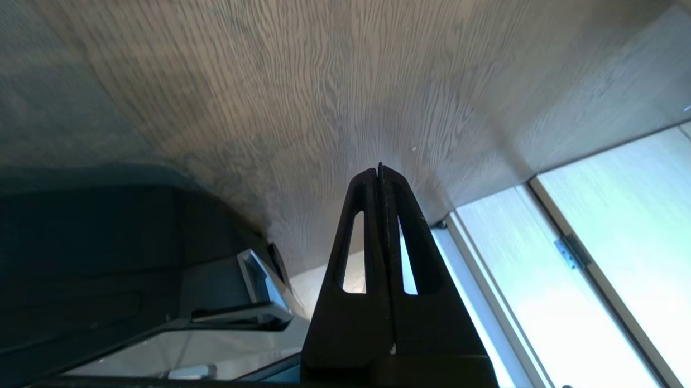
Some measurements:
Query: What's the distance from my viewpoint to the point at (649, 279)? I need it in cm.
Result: 106 cm
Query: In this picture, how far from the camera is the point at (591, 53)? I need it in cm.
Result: 64 cm
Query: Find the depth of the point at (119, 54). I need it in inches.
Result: 12 in
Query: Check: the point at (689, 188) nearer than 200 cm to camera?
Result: yes
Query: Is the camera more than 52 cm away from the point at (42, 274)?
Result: no
